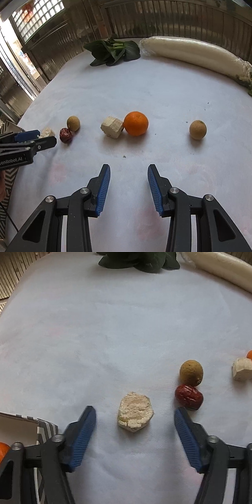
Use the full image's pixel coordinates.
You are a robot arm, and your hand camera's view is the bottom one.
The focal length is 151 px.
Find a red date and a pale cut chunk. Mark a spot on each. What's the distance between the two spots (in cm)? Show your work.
Red date: at (188, 396), depth ≈ 12.1 cm
Pale cut chunk: at (134, 413), depth ≈ 11.4 cm
Difference in the image plane ≈ 4.7 cm
Depth difference = 12.1 − 11.4 = 0.7 cm
Straight-line distance = √(difference in the image plane² + depth difference²) = √(4.7² + 0.7²) = 4.8 cm
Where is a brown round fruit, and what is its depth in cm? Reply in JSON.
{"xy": [191, 369], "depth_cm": 12.7}
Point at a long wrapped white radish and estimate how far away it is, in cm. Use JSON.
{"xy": [232, 271], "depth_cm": 21.8}
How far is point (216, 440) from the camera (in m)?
0.070
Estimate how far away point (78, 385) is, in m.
0.135
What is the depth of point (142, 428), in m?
0.123
